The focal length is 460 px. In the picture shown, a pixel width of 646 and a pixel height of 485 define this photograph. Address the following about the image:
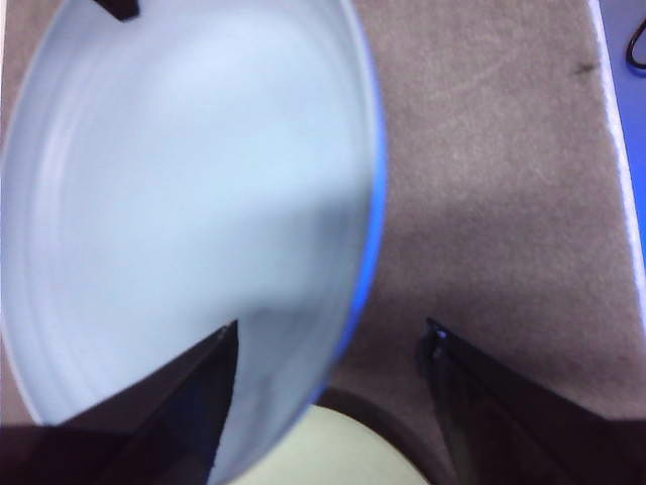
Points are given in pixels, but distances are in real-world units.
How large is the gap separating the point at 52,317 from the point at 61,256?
0.099ft

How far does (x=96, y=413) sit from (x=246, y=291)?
117 mm

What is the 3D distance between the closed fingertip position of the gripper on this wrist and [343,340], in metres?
0.047

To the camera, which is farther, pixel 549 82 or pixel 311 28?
pixel 549 82

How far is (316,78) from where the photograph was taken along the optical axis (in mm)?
199

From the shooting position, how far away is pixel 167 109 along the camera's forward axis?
0.685 feet

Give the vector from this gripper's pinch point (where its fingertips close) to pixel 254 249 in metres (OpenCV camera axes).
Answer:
(-0.033, -0.024, 0.070)

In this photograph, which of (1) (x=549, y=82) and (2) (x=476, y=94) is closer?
(1) (x=549, y=82)

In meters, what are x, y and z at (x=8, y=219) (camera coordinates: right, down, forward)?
(-0.162, -0.012, 0.232)

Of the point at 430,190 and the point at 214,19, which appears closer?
the point at 214,19

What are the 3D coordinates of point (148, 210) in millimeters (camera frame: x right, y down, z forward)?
(-83, -15, 210)

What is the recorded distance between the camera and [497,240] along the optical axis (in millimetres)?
230

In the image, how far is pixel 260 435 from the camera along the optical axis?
0.574 ft

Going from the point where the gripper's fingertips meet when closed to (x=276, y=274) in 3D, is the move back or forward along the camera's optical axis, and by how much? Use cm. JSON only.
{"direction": "forward", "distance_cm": 6.7}

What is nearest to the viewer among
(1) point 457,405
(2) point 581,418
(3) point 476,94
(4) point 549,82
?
(2) point 581,418

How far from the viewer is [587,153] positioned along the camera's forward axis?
8.24 inches

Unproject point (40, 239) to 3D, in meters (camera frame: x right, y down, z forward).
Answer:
(-0.145, -0.002, 0.231)

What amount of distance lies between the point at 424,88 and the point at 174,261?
16.7cm

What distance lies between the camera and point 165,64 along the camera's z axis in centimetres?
20.7

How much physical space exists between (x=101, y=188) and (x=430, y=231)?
0.557 ft

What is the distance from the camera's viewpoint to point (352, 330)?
279 millimetres

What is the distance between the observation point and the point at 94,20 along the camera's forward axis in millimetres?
217

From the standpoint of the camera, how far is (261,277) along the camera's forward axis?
0.200 meters

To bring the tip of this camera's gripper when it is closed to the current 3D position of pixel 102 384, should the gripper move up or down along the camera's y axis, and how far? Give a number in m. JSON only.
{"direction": "down", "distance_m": 0.036}

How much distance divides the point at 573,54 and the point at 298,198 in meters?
0.146

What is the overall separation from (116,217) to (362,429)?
0.170m

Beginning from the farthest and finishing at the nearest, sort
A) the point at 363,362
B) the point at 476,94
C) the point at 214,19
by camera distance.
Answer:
the point at 363,362, the point at 476,94, the point at 214,19
